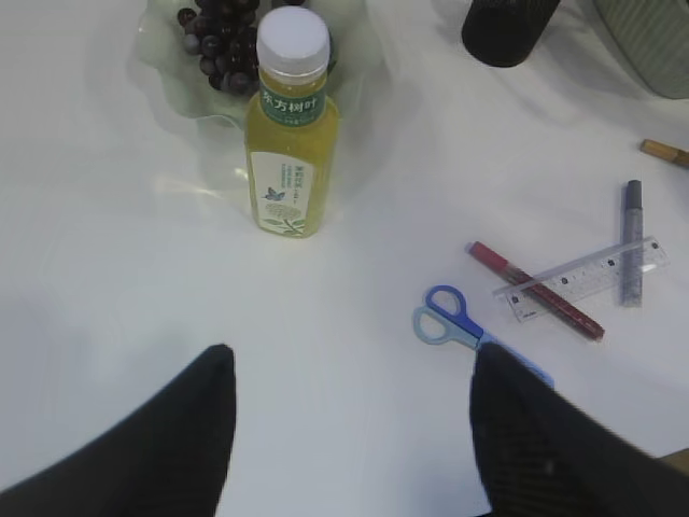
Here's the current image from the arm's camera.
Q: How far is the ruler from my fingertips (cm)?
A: About 41.1 centimetres
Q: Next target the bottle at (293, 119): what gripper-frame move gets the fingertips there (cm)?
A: Left by 3.6 centimetres, up by 2.5 centimetres and forward by 23.1 centimetres
